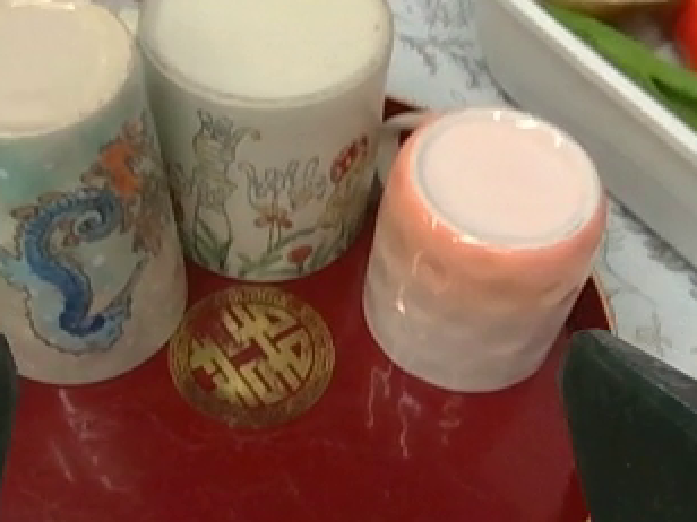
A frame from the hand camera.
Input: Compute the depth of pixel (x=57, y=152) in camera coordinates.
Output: It's roughly 305 millimetres from the lens.
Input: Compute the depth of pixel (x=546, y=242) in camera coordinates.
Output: It's roughly 354 millimetres from the lens.
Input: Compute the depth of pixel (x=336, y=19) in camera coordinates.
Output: It's roughly 385 millimetres from the lens.
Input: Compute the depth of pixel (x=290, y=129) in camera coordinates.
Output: It's roughly 363 millimetres from the lens.
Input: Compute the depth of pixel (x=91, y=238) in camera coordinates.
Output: It's roughly 338 millimetres from the lens.
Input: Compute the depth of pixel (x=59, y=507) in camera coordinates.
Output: It's roughly 371 millimetres from the lens.
